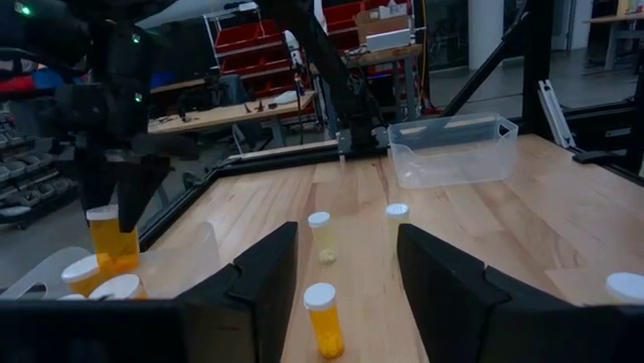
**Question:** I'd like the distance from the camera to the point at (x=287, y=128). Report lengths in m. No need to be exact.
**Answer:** 2.9

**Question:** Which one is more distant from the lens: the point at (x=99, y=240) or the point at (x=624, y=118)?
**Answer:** point at (x=624, y=118)

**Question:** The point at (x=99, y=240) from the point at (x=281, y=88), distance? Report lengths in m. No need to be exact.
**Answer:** 3.4

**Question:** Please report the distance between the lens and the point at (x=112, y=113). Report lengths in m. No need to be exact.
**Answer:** 0.3

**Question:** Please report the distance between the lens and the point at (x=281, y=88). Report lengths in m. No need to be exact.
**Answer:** 3.5

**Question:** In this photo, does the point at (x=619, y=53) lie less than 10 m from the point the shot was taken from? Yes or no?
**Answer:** Yes.

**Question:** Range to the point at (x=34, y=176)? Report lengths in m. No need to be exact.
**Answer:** 3.6

